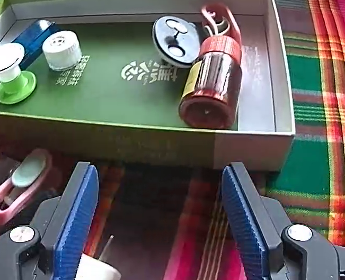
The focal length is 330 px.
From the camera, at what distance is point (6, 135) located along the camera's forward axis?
0.590ft

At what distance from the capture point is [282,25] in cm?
24.7

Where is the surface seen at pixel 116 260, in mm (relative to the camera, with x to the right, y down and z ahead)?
(-27, 60, 153)

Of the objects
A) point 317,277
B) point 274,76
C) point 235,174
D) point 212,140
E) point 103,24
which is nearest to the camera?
point 317,277

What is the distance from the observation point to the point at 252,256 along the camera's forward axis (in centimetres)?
8.4

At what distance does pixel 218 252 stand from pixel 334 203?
67 millimetres

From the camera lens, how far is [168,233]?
15.9 centimetres

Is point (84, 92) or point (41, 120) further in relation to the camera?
point (84, 92)

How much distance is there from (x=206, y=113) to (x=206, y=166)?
1.09 inches

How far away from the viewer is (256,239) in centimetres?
8.2

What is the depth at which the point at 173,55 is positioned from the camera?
20.6cm

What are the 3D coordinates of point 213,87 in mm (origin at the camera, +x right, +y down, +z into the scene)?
(22, -28, 170)

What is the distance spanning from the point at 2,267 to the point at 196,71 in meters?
0.144

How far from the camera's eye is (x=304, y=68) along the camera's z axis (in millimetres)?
218

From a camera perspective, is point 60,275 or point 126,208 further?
point 126,208

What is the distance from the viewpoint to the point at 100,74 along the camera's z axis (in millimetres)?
227

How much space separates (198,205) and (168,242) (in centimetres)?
2.5
